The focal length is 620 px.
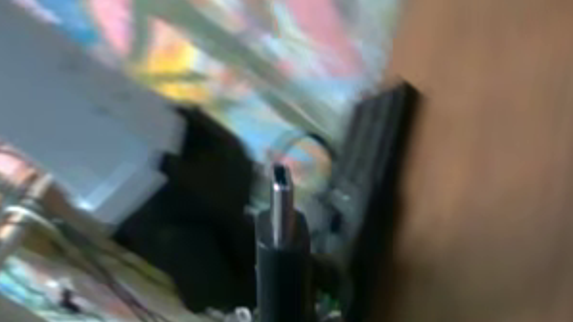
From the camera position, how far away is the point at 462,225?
15.28 inches

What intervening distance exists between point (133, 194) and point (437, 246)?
195 millimetres

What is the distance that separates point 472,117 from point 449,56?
9.1 centimetres

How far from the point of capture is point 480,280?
35.2cm

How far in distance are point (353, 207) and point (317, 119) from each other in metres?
0.74

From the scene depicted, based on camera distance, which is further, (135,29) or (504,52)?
(135,29)

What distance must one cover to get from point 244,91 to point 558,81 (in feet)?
2.71

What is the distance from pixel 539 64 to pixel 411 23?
197 mm

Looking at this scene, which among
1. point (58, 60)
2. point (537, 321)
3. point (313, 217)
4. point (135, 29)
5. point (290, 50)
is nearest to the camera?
point (58, 60)

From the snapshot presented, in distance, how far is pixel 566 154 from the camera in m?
0.36

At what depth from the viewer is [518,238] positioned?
1.150 feet

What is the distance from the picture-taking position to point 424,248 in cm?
40.2

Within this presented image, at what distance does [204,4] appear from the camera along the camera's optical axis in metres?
1.04

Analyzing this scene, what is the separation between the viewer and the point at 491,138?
1.361ft

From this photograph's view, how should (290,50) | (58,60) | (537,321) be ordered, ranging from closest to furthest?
1. (58,60)
2. (537,321)
3. (290,50)

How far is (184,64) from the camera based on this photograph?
3.878 ft

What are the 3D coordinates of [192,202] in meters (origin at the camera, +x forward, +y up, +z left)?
(0.314, -0.020, 0.047)

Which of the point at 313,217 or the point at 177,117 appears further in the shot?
the point at 313,217

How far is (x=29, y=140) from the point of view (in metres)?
0.29

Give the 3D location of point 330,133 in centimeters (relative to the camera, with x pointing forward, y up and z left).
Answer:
(119.4, 5.4, -8.4)

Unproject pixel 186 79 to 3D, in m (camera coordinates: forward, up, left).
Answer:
(1.217, 0.161, 0.197)

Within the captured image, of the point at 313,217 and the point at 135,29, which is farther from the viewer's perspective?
the point at 135,29

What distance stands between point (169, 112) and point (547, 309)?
0.21m
